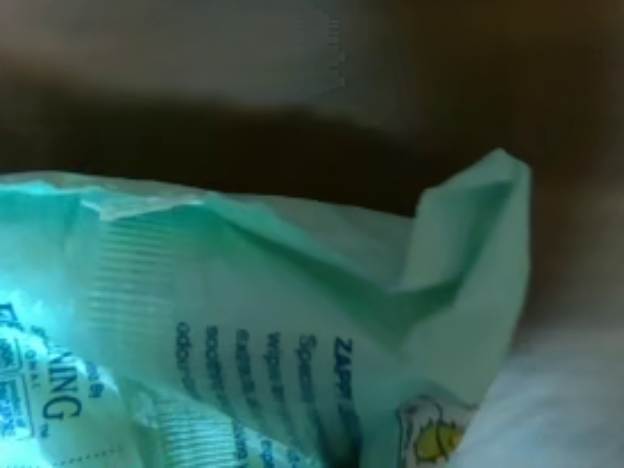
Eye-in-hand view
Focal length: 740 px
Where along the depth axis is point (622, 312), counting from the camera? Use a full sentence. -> The camera sees point (622, 312) at a depth of 9.3 cm.
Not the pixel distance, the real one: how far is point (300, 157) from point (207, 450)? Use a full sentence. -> The straight-line distance between point (300, 157) and point (207, 450) is 3.9 cm.
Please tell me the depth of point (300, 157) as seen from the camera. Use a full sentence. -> In camera coordinates, point (300, 157) has a depth of 9.2 cm.
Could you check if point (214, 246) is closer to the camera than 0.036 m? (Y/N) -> N.
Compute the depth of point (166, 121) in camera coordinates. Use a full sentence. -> Looking through the camera, point (166, 121) is about 9.4 cm away.
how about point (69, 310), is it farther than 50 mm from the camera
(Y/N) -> Y.
